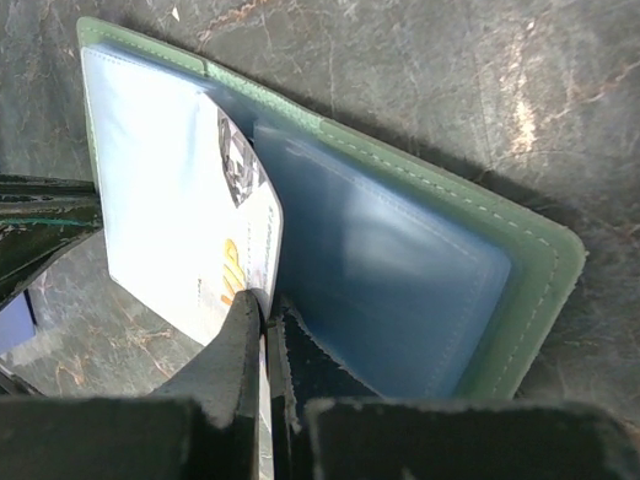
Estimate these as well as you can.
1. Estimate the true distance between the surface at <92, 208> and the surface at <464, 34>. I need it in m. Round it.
Roughly 0.15 metres.
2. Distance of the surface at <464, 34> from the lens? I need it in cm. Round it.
About 9 centimetres from the camera.
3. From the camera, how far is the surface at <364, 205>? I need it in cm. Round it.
I'd estimate 11 centimetres.
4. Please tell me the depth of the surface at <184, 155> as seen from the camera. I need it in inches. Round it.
Somewhere near 6 inches.
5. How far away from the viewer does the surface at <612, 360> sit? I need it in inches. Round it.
Approximately 4 inches.
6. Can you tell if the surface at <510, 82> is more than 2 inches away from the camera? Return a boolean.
True
